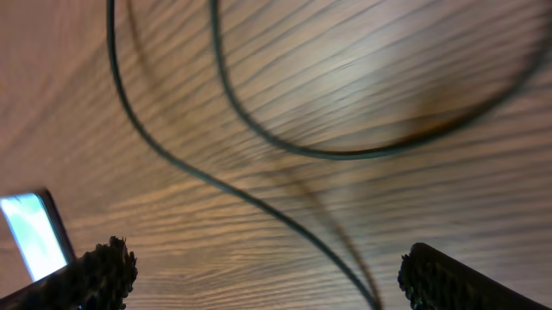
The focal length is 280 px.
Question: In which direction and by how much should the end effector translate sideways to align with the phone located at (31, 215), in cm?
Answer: I'd say 23.8cm to the left.

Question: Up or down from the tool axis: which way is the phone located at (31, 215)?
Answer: The gripper should go down.

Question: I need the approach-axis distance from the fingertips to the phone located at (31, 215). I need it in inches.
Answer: I'd say 5.8in.

